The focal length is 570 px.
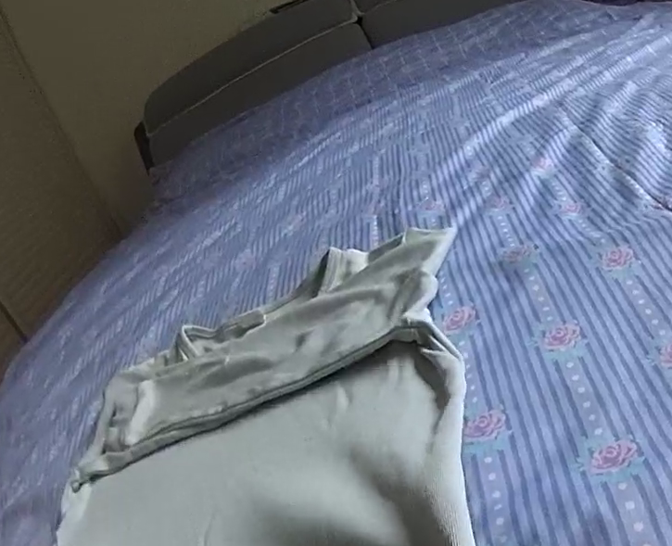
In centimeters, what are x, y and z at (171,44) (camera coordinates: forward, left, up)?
(226.3, 73.8, 99.9)

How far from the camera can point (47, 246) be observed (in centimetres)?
210.1

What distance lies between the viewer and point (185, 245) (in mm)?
861

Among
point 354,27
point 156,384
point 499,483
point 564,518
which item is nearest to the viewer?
point 564,518

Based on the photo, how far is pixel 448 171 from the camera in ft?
1.794

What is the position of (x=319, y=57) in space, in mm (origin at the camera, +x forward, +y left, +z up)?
(1948, 91, 774)

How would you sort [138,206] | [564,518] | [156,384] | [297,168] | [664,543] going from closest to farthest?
[664,543] → [564,518] → [156,384] → [297,168] → [138,206]

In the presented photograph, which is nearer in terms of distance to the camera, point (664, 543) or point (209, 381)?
point (664, 543)

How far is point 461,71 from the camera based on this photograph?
111.0cm

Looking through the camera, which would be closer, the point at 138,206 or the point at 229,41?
the point at 229,41

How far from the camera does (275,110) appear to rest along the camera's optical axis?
168.0cm

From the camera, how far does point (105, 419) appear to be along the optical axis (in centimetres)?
47.1

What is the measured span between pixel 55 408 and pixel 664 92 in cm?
74.6

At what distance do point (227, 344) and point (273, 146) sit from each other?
1074 millimetres

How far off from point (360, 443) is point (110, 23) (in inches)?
99.33

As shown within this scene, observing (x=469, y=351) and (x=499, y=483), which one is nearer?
(x=499, y=483)

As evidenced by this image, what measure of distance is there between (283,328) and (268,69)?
176.2 cm

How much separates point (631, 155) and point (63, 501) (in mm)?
532

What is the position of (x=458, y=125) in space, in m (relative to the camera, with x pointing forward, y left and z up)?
(0.665, -0.138, 0.181)

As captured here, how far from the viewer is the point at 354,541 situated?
9.04 inches

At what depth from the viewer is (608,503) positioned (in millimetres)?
190

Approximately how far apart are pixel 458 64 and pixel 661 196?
104.8 cm

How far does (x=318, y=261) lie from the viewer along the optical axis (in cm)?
51.0
